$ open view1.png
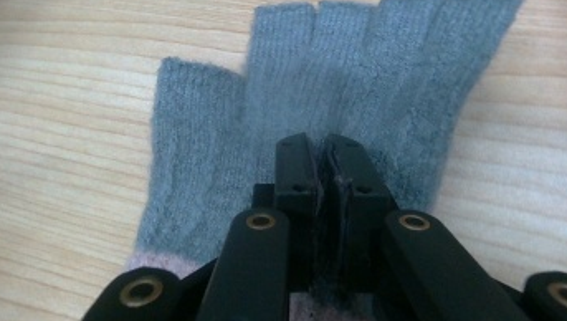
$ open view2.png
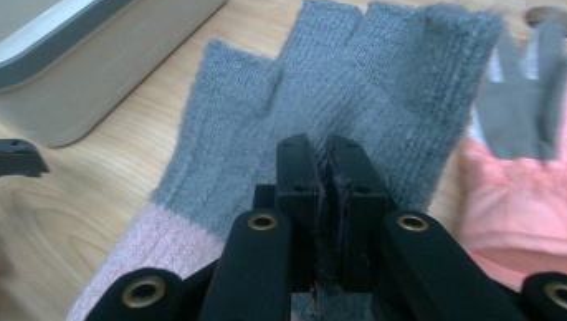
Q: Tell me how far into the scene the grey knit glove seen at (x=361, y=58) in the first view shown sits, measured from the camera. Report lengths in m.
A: 0.110 metres
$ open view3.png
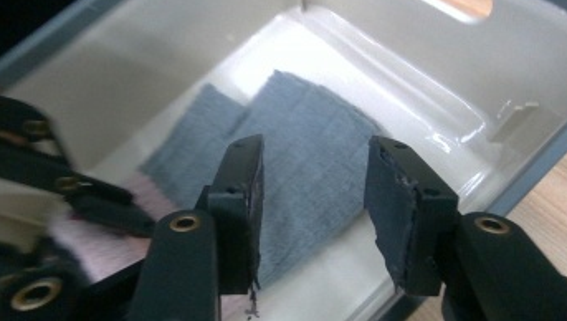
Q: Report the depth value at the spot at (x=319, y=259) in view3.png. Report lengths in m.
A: 0.187 metres
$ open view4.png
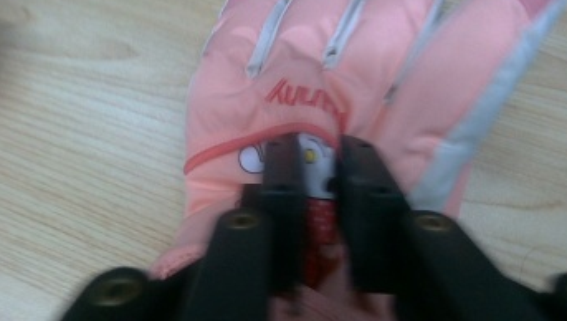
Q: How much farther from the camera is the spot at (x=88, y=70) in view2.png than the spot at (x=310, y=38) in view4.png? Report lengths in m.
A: 0.136 metres
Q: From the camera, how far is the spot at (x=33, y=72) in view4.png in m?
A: 0.144 metres
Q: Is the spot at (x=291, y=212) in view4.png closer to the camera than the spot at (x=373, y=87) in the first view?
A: Yes
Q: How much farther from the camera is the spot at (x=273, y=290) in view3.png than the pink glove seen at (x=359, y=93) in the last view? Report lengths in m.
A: 0.067 metres
